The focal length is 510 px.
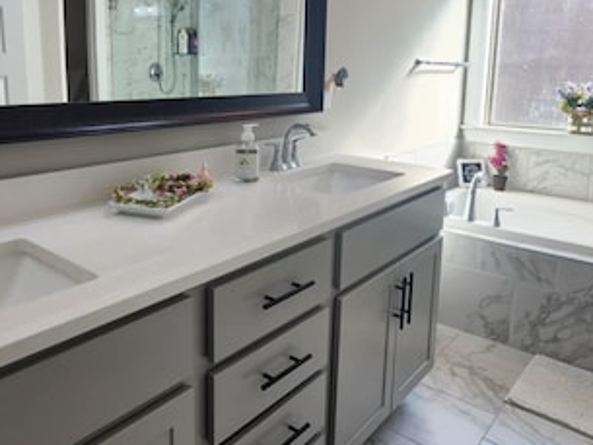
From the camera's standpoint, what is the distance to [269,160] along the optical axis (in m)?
1.82

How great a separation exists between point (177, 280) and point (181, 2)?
0.90m

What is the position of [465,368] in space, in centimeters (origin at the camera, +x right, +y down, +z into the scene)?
(69, 58, 232)

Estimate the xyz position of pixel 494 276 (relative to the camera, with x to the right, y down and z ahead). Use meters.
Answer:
(0.88, 0.22, 2.45)

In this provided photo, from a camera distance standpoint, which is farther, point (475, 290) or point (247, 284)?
point (475, 290)

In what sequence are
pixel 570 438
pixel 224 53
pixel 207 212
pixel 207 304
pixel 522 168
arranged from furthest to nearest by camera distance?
pixel 522 168 → pixel 570 438 → pixel 224 53 → pixel 207 212 → pixel 207 304

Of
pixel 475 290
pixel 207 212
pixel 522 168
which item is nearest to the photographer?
pixel 207 212

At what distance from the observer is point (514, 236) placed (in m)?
2.39

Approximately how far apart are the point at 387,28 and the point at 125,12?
1385 mm

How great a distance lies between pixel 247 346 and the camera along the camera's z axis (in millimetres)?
1093

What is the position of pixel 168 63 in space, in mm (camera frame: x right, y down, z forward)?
(-367, -456, 1383)

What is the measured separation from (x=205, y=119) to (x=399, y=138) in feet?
4.35

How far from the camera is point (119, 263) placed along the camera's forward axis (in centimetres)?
93

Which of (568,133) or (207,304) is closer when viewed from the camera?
(207,304)

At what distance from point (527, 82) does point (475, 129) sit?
1.27 ft

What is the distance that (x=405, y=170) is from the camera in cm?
183

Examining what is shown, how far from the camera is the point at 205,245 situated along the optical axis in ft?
3.34

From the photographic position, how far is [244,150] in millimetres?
1573

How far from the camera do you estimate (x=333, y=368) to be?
142 centimetres

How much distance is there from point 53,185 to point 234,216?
44 centimetres

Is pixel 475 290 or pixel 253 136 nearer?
pixel 253 136

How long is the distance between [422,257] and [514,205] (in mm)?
1501

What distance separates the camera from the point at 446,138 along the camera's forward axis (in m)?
3.08
